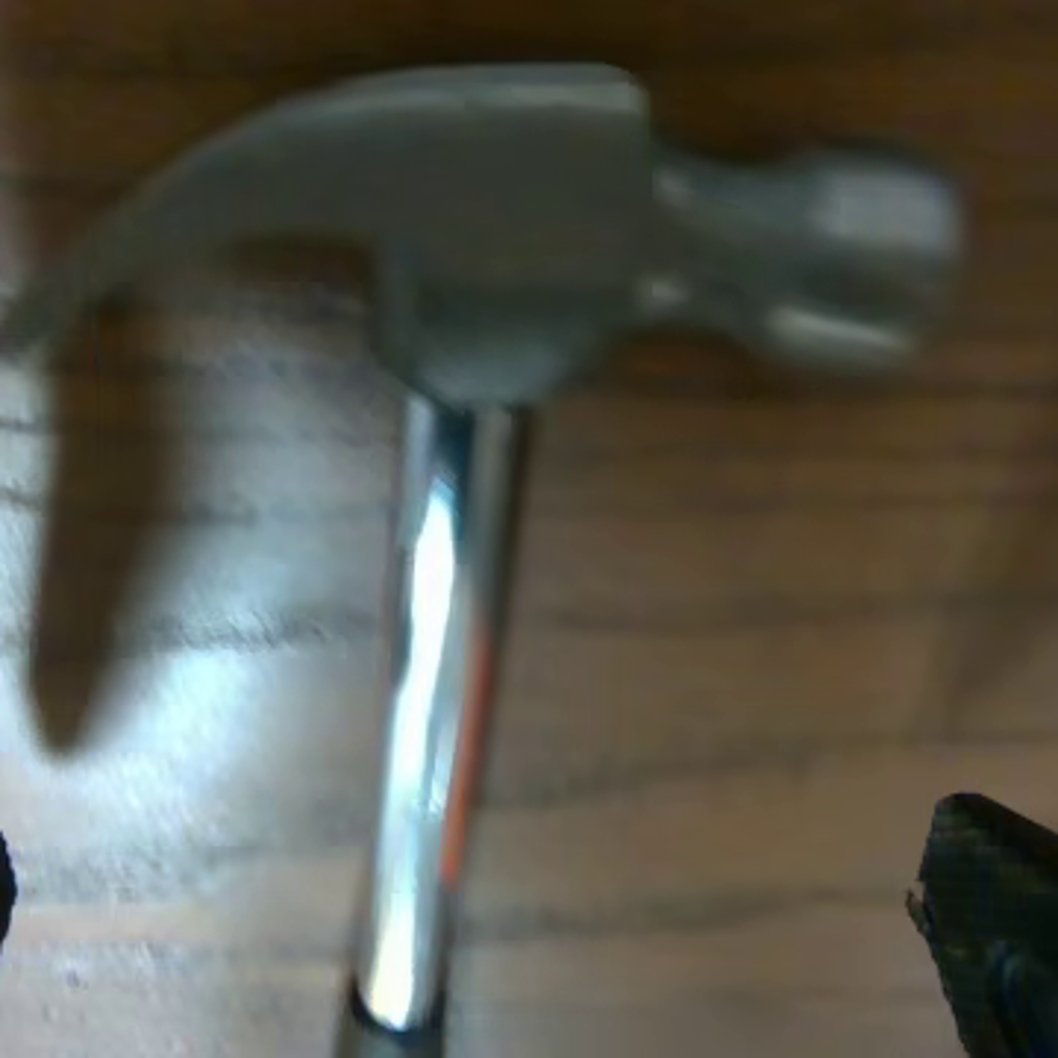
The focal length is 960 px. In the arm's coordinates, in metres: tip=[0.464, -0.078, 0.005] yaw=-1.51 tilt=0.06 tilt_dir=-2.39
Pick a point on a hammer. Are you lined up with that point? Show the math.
Hammer: at (559, 233)
Where the gripper would land: (451, 819)
Gap right in the image ~ 0.008 m
Gap up in the image ~ 0.063 m
Image right, in the arm's axes = (cos(yaw), sin(yaw)) = (cos(-1.51), sin(-1.51)) = (0.061, -0.998)
Image up, in the arm's axes = (-sin(yaw), cos(yaw)) = (0.998, 0.061)
Move = gap right * image right + gap up * image up = 0.008 * (0.061, -0.998) + 0.063 * (0.998, 0.061) = (0.063, -0.004) m
Target = tip + move = (0.464, -0.078) + (0.063, -0.004) = (0.527, -0.082) m
Distance to move = sqrt(0.063**2 + (-0.004)**2) = 0.063 m
Lined up (within 0.02 m)? 0.063 >= 0.02, so no
